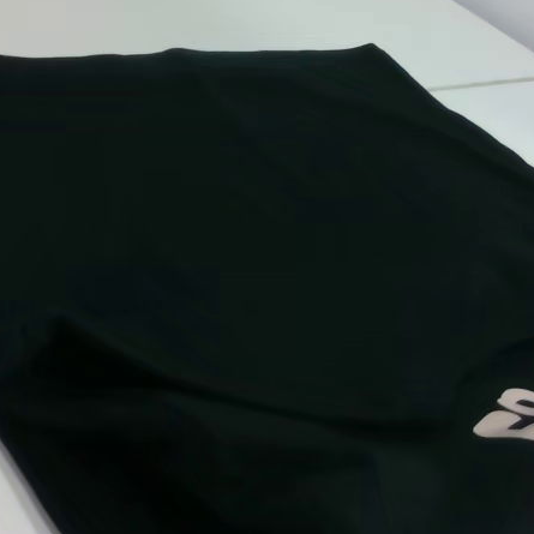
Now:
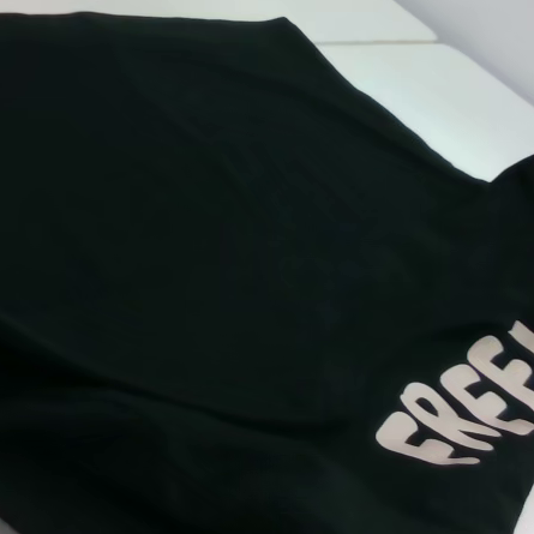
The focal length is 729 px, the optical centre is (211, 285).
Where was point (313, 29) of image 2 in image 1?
[428, 74]
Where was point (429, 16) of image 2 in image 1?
out of view
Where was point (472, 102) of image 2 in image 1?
out of view
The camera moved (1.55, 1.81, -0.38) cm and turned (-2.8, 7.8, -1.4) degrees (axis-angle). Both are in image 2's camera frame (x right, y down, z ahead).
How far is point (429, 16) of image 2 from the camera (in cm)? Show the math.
Same point in image 1: out of view, so can't triangulate
Estimated depth ≈ 96.0 cm
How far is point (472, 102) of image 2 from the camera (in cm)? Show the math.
Same point in image 1: out of view, so can't triangulate
Estimated depth ≈ 80.0 cm
